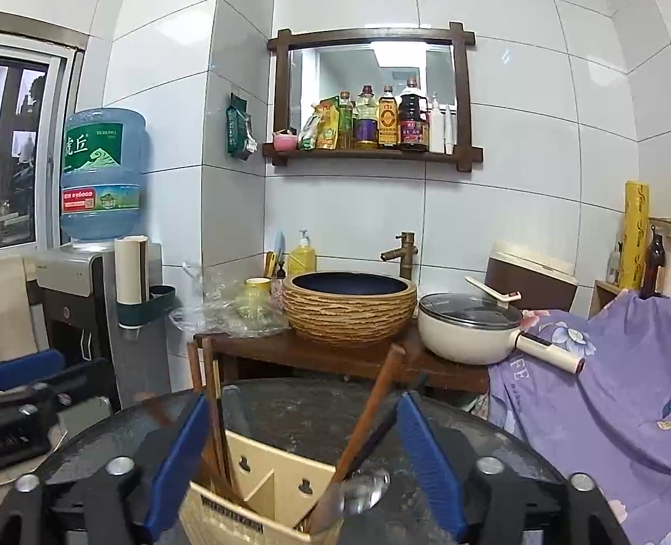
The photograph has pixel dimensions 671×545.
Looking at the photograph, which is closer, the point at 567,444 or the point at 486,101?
the point at 567,444

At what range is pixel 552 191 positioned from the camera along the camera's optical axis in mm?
1028

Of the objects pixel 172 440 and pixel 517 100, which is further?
pixel 517 100

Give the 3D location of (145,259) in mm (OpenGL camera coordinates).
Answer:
(-476, 41, -779)

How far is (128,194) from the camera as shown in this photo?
83.7 centimetres

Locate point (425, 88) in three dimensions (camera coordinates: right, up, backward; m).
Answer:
(0.333, 0.667, -1.097)

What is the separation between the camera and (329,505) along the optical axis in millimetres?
172

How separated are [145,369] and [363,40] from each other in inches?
53.81

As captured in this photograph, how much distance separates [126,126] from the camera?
77.6 cm

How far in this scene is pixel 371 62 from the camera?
1.12 m

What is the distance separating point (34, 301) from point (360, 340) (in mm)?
1008

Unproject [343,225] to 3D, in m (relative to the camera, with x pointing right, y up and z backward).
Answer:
(0.030, 0.170, -1.235)

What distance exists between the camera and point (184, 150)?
901mm

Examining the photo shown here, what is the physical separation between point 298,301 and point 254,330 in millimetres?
163

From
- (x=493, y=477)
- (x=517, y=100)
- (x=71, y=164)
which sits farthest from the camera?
(x=517, y=100)

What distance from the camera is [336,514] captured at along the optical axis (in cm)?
17.0

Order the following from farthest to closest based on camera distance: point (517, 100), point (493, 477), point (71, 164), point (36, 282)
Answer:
point (517, 100), point (36, 282), point (71, 164), point (493, 477)

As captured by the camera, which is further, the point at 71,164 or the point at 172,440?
the point at 71,164

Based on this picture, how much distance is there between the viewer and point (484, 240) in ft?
3.67

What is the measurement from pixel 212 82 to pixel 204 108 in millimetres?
97

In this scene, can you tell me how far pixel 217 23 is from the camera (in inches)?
32.85

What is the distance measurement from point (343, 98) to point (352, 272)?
1.992ft

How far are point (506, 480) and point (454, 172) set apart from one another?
1180 mm
